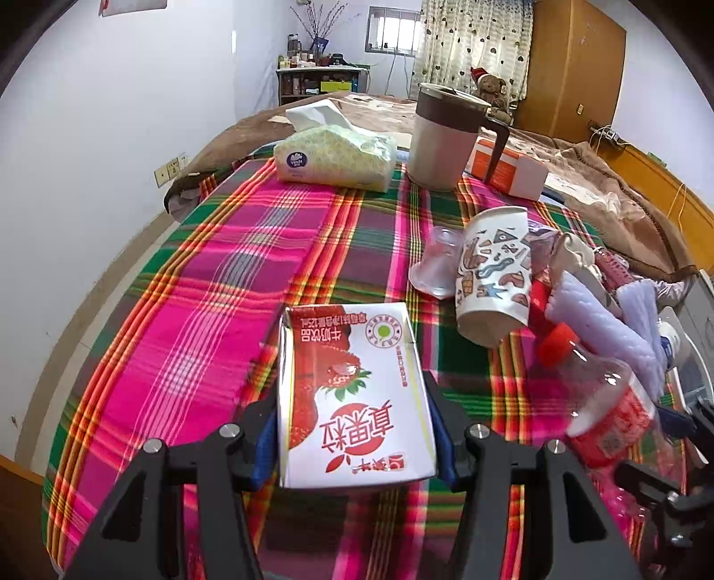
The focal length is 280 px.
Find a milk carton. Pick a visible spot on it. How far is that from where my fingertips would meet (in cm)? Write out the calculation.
Where the fingertips would meet: pixel (352, 379), depth: about 13.1 cm
Milk carton: pixel (353, 396), depth: about 8.8 cm
Ahead = object depth - fingertip depth = 8.8 - 13.1 = -4.3 cm
Right of the fingertips: about 0.0 cm
Down from the fingertips: about -0.5 cm
Straight-line distance = sqrt(ahead^2 + right^2 + down^2) = sqrt((-4.3)^2 + 0.0^2 + (-0.5)^2) = 4.3 cm
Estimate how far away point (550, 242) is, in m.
0.17
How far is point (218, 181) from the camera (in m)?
0.37
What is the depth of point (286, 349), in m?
0.10
